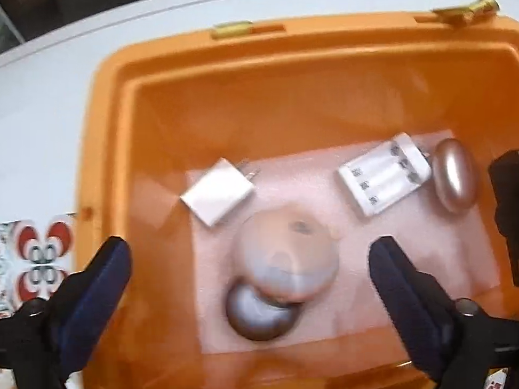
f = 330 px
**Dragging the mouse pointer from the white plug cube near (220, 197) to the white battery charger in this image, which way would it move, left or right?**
right

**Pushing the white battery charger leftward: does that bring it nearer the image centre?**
yes

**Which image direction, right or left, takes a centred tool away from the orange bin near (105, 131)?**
right

